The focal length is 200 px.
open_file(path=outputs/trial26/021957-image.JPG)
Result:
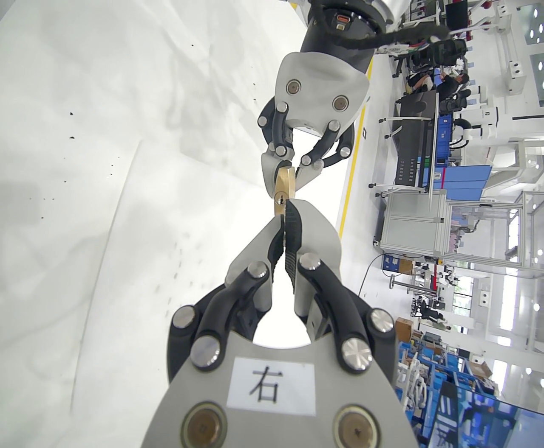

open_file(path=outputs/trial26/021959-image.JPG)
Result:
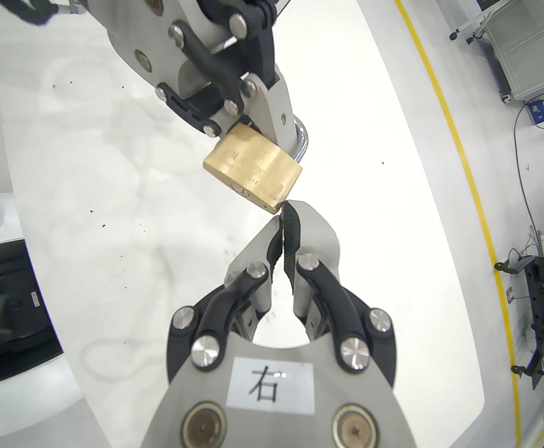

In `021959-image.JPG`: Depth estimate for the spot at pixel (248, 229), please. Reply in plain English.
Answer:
Estimated at 0.270 m.
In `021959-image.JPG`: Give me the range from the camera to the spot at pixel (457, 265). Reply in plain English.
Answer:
It's about 1.390 m away.
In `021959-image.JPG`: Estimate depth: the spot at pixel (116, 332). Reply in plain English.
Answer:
About 0.219 m.
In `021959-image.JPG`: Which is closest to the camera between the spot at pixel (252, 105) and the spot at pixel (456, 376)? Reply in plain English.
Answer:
Going with the spot at pixel (252, 105).
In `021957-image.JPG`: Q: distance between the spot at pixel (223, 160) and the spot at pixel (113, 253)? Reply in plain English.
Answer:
approx 0.176 m
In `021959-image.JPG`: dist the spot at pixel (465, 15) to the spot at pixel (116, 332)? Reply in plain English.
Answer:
About 3.798 m, straight-line.
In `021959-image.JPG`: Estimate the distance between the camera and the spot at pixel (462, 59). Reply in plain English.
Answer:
That's 1.793 m.
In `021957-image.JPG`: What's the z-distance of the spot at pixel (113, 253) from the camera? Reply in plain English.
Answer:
The camera is 0.197 m from the spot at pixel (113, 253).
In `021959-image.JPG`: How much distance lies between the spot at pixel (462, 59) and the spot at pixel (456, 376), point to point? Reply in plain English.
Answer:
I get 2.751 m.
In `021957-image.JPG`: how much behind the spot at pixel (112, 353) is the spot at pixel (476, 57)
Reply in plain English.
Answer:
It's 4.185 m deeper.
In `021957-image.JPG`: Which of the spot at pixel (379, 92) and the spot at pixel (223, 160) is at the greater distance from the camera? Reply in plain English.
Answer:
I'd go with the spot at pixel (379, 92).
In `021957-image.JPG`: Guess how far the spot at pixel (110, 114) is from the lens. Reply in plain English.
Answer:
I'd say 0.192 m.
